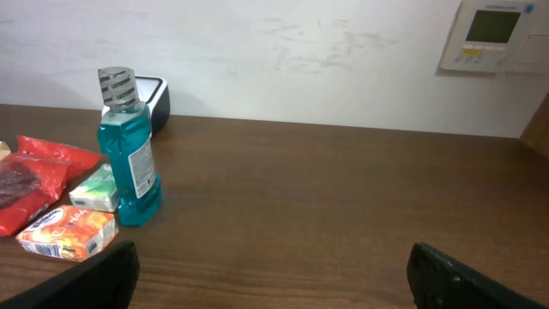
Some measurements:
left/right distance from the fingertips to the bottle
14.6 cm left

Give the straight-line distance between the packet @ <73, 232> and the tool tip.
27.0 cm

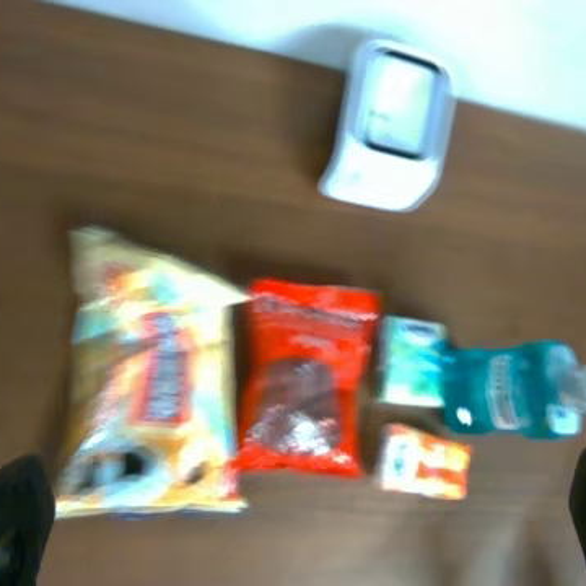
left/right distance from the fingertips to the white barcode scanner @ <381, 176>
5.8 cm right

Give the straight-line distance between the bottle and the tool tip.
34.4 cm

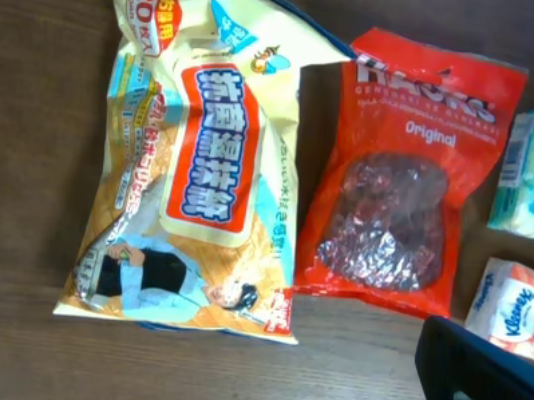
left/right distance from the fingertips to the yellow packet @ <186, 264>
1.0 cm left

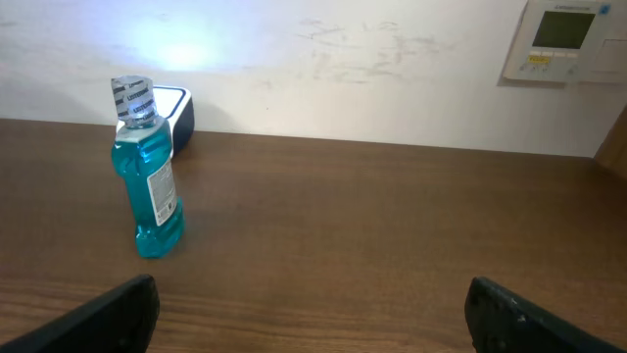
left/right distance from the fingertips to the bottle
14.6 cm left

